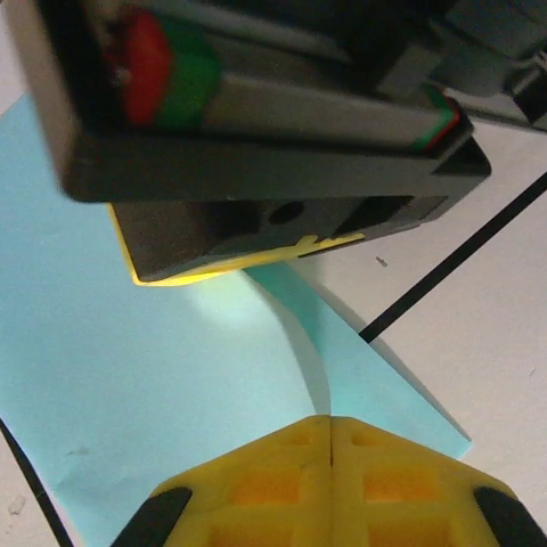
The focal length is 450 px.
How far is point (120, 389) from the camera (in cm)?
13.8
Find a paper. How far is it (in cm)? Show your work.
Location: (123, 384)
Endpoints: (41, 477), (239, 272)
Span in pixels = √((239 − 41)² + (477 − 272)²) = 285 px
True span ≈ 8.8 cm
Distance = focal length × true span ÷ span in pixels = 450 × 8.8 ÷ 285 = 13.9 cm
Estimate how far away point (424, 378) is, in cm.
12.1
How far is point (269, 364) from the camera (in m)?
0.13
